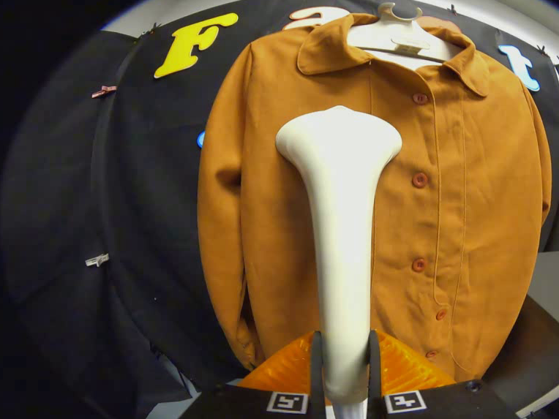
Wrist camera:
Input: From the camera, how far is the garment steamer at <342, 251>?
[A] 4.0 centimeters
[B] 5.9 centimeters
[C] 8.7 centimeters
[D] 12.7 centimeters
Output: D
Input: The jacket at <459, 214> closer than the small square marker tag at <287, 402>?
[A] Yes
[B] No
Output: B
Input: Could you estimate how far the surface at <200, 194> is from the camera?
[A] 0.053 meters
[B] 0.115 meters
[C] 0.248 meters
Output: C
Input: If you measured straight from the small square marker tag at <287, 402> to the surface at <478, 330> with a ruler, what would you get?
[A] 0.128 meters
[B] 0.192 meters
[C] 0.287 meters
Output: C
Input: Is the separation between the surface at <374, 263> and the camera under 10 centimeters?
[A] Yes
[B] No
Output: B
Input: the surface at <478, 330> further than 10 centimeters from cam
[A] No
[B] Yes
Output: B
